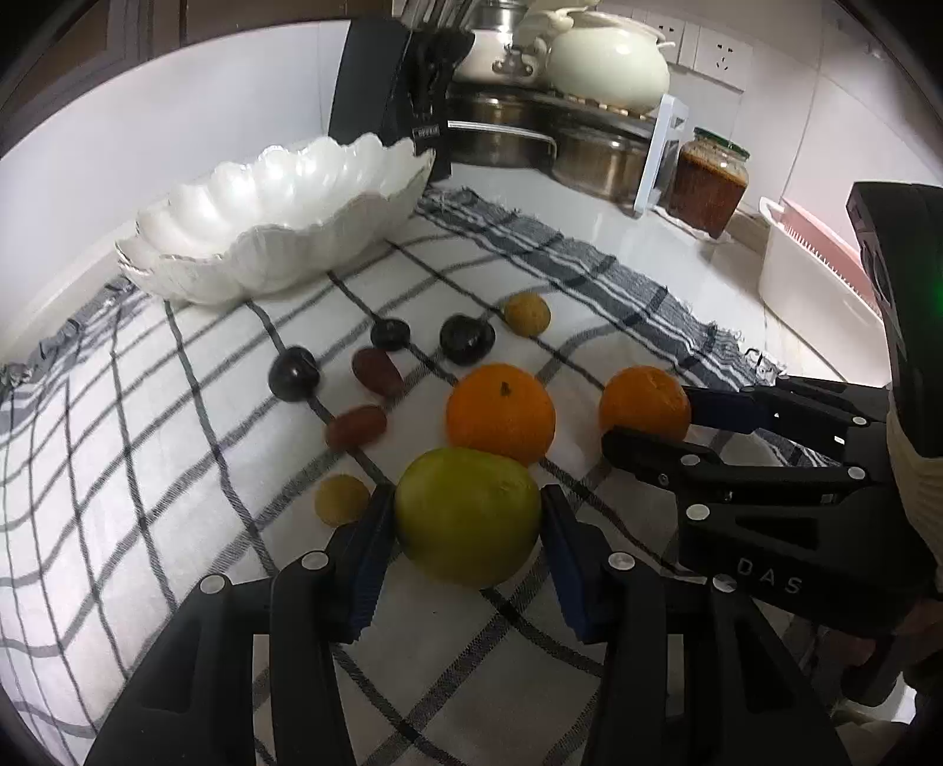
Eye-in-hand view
Judging by the photo, is the white scalloped bowl seen at (224, 235) more to the left or more to the right than the green fruit seen at (466, 506)?
Answer: Left
Imagine someone sliding the black-and-white checked cloth seen at (211, 464) over to the green fruit seen at (466, 506). Right or left, in the image?
Answer: Right
With an aperture of 32 mm, is the gripper too narrow for the green fruit seen at (466, 506)?
Answer: Yes
Up or down in the image: which way must the white scalloped bowl seen at (224, 235) move to reach the black-and-white checked cloth seen at (211, 464)?
Answer: Down
